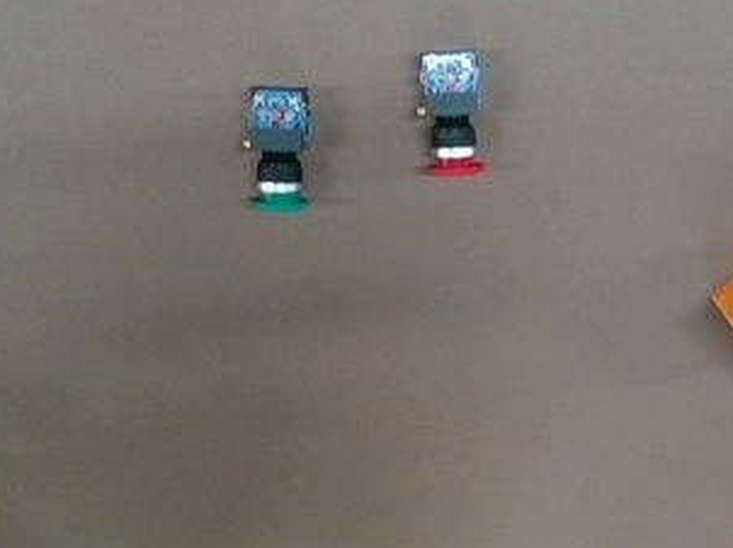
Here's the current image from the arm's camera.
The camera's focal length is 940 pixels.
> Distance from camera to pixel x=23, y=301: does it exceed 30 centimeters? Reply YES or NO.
YES.
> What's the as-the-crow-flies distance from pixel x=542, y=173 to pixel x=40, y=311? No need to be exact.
About 36 centimeters.
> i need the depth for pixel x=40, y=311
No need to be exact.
About 69 centimeters.
